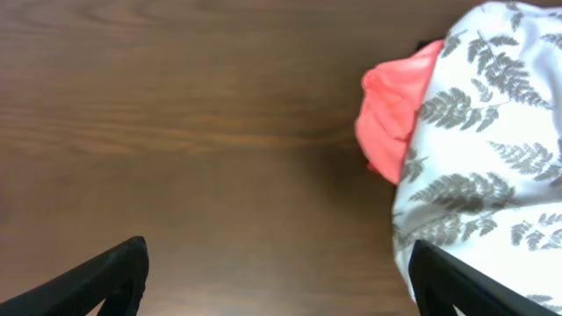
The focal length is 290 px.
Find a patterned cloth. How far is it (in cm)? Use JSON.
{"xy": [479, 202], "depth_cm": 27.2}
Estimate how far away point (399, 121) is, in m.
0.313
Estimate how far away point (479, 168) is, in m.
0.280
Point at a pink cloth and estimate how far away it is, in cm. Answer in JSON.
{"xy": [397, 82], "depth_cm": 31.9}
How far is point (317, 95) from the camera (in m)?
0.371
